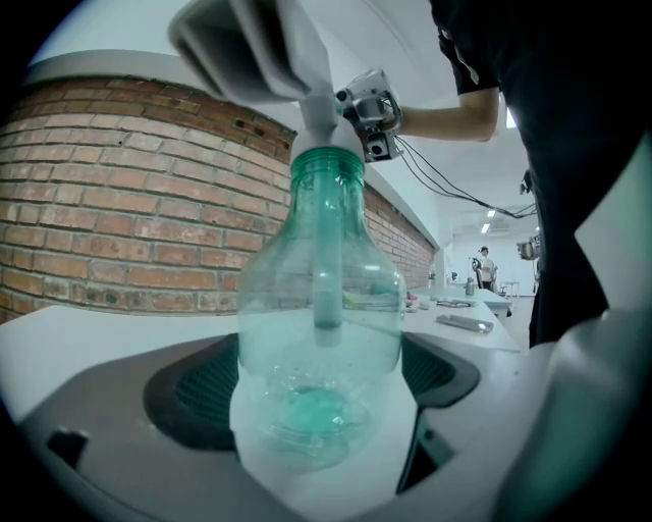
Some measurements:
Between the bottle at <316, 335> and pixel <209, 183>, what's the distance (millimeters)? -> 490
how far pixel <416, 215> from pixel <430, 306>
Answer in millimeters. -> 936
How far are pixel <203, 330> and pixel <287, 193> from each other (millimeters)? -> 486
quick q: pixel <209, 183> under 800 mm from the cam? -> yes
